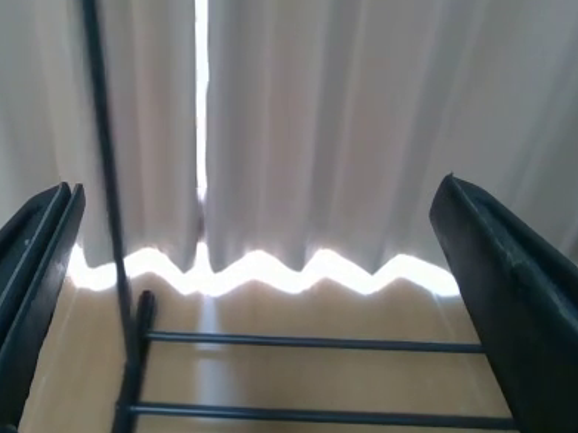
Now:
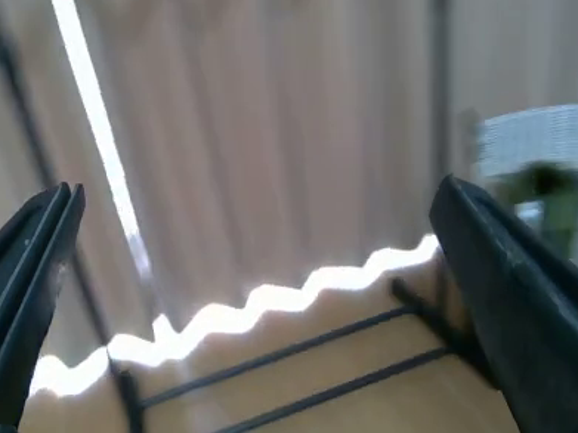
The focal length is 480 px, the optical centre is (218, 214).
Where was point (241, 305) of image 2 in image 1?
[298, 267]
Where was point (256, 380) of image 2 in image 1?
[283, 360]
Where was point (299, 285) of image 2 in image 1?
[372, 268]
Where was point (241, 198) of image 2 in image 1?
[344, 146]
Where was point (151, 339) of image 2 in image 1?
[185, 266]
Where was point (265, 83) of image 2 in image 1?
[435, 4]
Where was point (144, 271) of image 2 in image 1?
[200, 192]
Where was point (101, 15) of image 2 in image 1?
out of view
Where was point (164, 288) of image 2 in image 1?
[216, 219]
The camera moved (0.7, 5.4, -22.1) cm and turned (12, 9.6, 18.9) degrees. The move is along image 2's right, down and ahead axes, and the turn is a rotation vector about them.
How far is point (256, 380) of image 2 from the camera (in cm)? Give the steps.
Same point in image 1: (283, 360)
Lens distortion: small
Without the rotation = (283, 360) rotated by (-12, -9.6, -18.9) degrees = (269, 455)
Disparity in y = 455 - 380 = 75 px
Pixels from centre = 455 - 214 = 241 px
Depth = (focal length * move down - pixels from centre * move ahead) / disparity = (480 * 5.4 - 241 * (-22.1)) / 75 = (2592 - (-5326.1)) / 75 = 7918.1 / 75 = 105.6 cm
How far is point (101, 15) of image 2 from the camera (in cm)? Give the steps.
Same point in image 1: out of view, so can't triangulate
Depth by eye: about 93.1 cm
